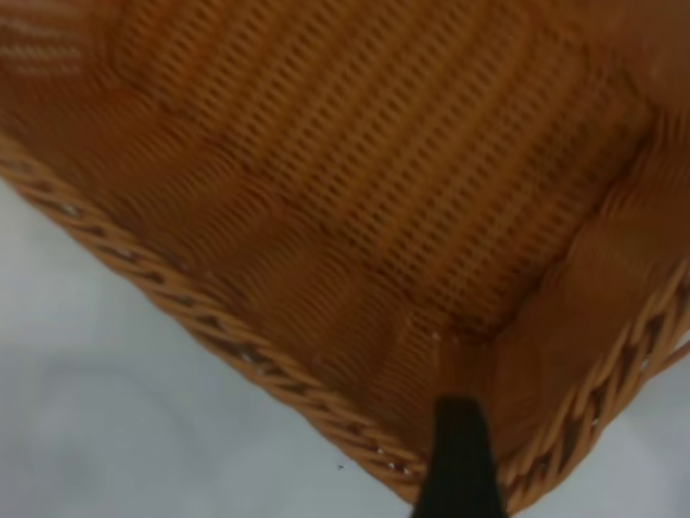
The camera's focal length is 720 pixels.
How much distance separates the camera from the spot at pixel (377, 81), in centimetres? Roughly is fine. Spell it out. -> thirty centimetres
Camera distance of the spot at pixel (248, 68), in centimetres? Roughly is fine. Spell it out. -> thirty-one centimetres
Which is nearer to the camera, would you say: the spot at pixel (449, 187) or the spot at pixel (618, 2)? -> the spot at pixel (618, 2)
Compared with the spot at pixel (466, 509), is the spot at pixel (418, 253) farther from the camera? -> yes
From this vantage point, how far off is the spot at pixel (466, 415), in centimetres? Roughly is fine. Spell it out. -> twelve centimetres
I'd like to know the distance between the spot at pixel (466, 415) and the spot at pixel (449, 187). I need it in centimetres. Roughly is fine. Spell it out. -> nineteen centimetres
